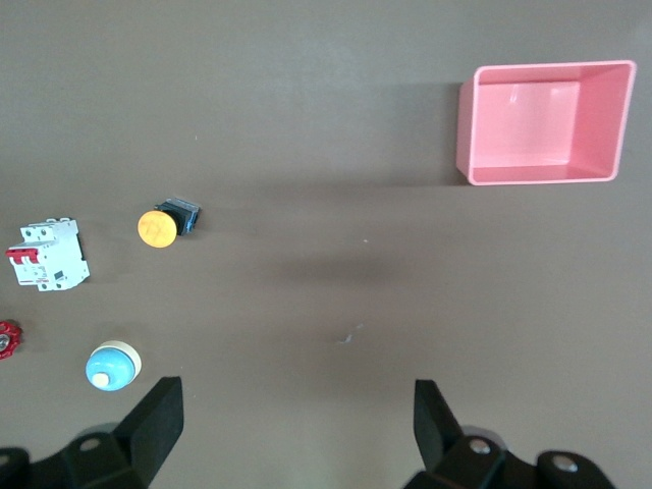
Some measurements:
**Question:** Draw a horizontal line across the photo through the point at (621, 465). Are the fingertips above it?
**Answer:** Yes.

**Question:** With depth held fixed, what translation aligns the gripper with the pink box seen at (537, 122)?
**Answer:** Right: 0.246 metres, up: 0.164 metres.

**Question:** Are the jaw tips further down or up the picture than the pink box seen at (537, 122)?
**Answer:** Down.

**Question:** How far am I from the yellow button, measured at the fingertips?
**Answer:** 0.297 metres.

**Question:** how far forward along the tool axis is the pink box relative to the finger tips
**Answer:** 0.290 metres.

